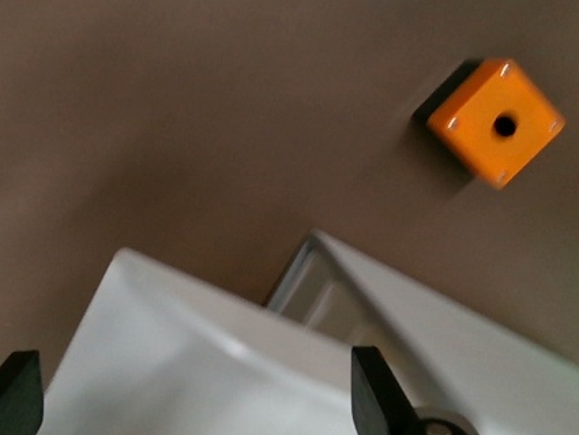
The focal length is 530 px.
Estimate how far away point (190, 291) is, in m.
0.25
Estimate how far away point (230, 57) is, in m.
0.46
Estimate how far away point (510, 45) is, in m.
0.47
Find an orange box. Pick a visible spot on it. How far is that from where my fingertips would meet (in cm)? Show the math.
Where the fingertips would meet: at (197, 357), depth ≈ 16.4 cm
Orange box: at (496, 122), depth ≈ 43.0 cm
Forward = object depth - fingertip depth = 43.0 - 16.4 = 26.6 cm
Right of the fingertips ≈ 22.8 cm
Down from the fingertips ≈ -9.6 cm
Total distance = sqrt(forward^2 + right^2 + down^2) = sqrt(26.6^2 + 22.8^2 + (-9.6)^2) = 36.3 cm
